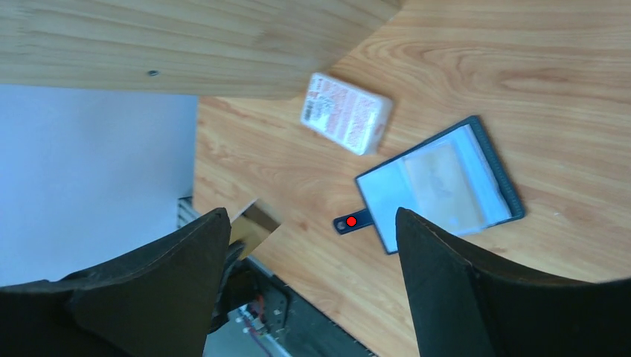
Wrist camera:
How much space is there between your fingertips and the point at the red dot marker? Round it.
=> The gap is 27 centimeters.
